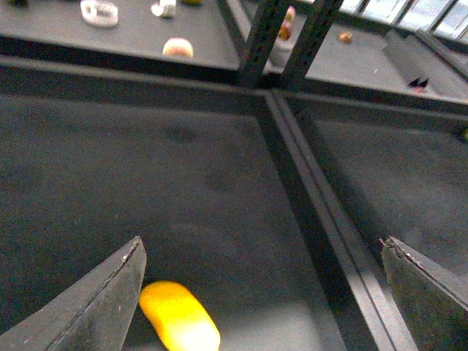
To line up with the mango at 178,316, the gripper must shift left.
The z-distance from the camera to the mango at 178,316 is 350 mm.
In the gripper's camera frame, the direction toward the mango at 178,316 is down.
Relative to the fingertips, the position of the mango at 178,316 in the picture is lower.
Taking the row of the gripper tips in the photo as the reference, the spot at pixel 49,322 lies below it.
